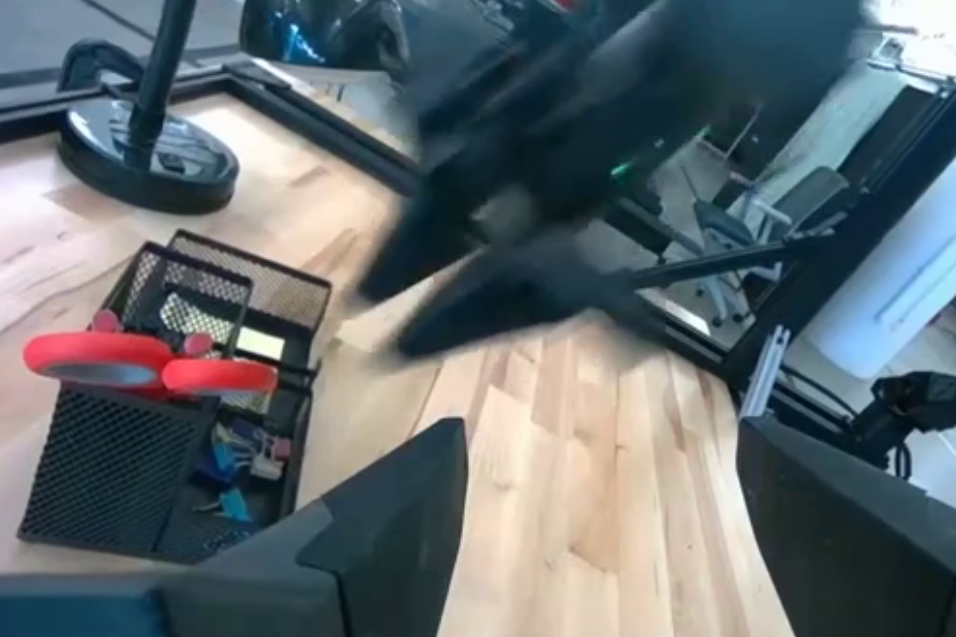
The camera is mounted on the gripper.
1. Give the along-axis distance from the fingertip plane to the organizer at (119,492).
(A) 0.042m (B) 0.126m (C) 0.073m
(B) 0.126m
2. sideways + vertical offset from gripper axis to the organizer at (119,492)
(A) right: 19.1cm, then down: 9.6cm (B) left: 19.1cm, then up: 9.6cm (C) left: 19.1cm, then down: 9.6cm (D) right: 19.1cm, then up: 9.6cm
(C) left: 19.1cm, then down: 9.6cm
